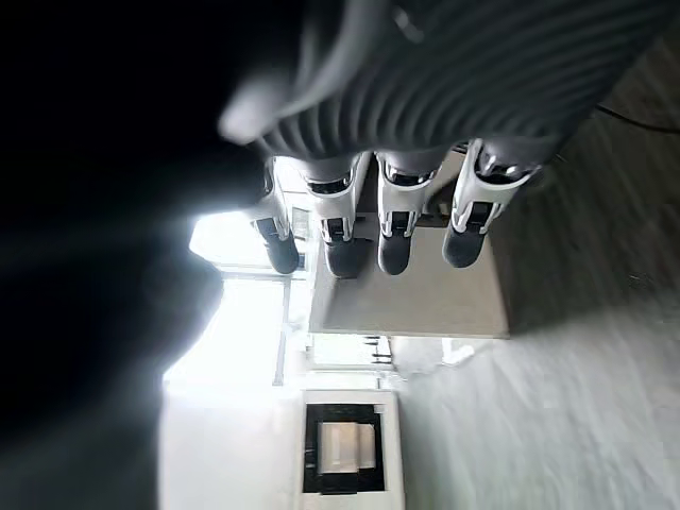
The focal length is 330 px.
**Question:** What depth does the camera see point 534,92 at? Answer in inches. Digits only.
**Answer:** 2.5

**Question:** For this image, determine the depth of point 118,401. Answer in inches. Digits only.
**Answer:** 2.5

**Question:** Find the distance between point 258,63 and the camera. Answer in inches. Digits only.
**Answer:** 2.0

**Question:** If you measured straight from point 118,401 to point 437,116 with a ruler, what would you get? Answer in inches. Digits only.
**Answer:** 3.2

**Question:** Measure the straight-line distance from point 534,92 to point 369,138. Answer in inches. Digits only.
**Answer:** 1.3

